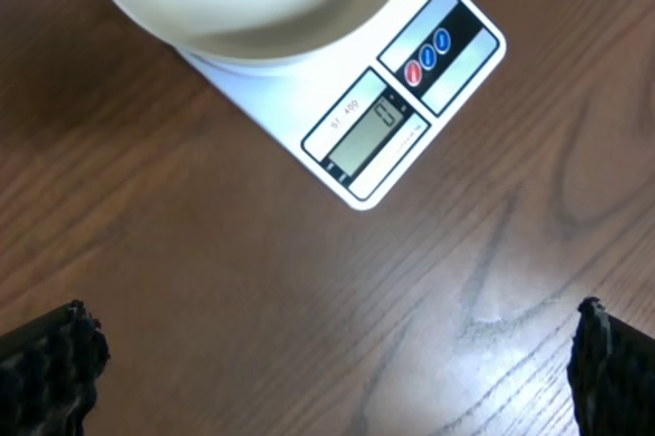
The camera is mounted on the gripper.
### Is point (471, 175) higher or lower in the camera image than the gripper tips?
higher

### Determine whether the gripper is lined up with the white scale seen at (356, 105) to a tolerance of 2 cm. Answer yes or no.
no

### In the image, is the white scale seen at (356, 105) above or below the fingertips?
above

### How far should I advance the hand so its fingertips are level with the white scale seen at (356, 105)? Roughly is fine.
0.23 m

